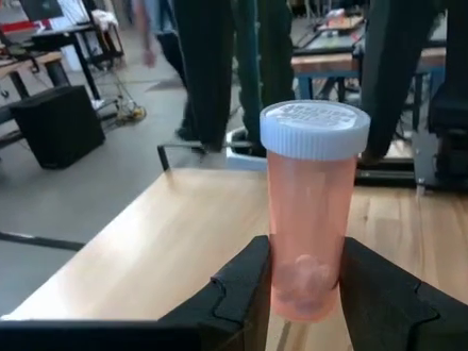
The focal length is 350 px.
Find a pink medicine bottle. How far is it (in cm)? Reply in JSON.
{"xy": [313, 131], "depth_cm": 7.7}
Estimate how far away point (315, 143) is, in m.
0.078
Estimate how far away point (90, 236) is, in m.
2.050
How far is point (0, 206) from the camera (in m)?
2.500
